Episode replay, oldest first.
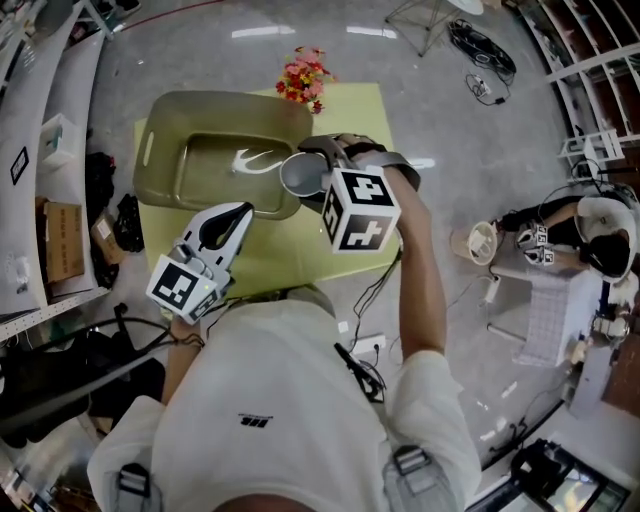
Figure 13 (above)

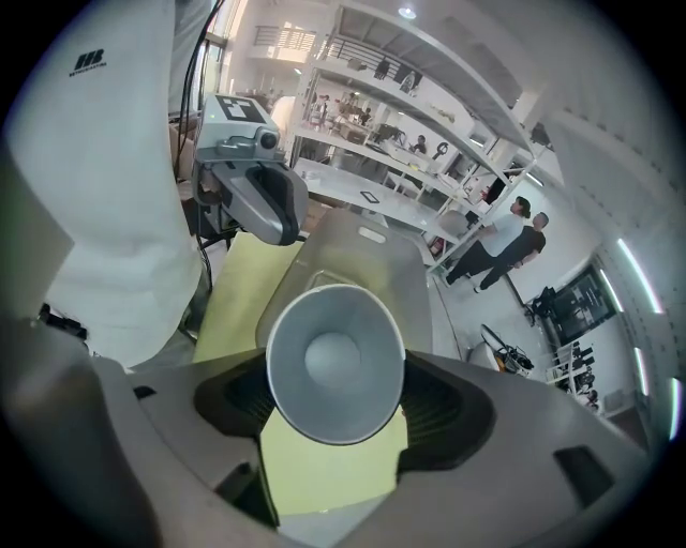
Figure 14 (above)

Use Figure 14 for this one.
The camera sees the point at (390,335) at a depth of 7.3 centimeters.
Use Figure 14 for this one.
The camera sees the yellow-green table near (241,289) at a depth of 42.7 centimeters.
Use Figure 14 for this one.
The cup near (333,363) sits 9.1 centimeters from the camera.
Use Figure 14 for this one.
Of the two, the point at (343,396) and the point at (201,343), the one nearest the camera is the point at (343,396).
